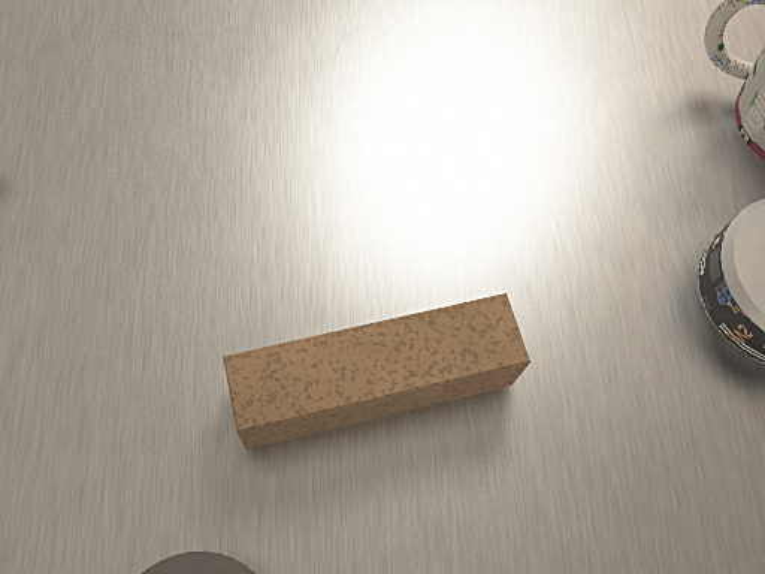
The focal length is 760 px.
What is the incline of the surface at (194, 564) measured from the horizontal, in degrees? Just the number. 0
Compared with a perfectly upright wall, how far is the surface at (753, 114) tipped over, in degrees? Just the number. 8
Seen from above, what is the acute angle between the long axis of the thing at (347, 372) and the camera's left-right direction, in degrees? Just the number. 15
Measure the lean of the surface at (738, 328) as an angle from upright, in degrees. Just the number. 0
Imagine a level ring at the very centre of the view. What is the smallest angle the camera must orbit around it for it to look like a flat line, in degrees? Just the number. 66
